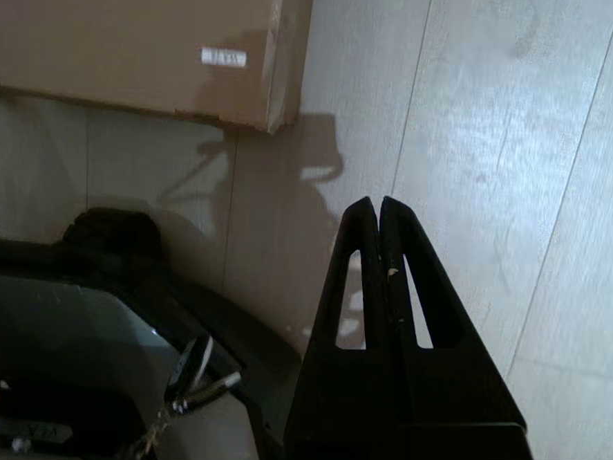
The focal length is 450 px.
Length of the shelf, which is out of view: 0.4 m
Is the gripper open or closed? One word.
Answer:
Closed
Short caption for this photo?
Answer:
Robot gripper above a pale floor
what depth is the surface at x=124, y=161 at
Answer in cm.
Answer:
about 60.4 centimetres
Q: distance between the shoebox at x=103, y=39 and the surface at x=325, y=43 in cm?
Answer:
about 22.8 centimetres
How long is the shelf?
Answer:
The shelf is 0.4 m long.
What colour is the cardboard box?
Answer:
Brown
